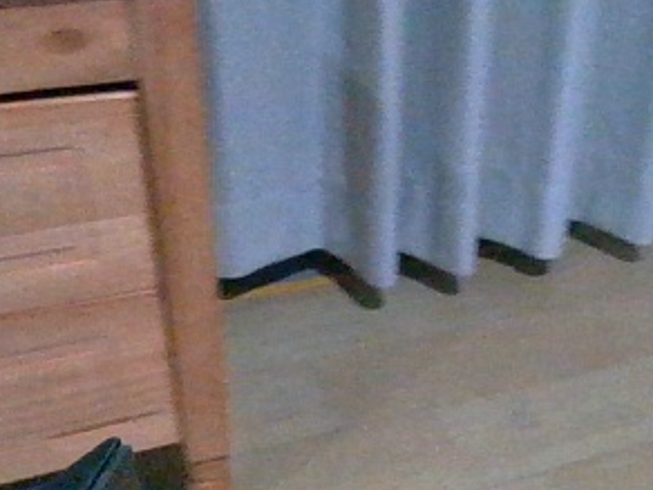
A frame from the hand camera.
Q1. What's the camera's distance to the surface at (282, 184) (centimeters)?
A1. Estimated at 100.3 centimeters.

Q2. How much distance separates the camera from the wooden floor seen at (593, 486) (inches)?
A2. Roughly 30.8 inches from the viewpoint.

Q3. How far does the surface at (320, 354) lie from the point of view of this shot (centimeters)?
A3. Approximately 95.9 centimeters.

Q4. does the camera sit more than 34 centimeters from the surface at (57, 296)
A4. yes

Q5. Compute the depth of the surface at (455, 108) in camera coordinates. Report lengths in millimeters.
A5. It's roughly 953 millimeters from the lens.

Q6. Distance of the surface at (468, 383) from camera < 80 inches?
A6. yes

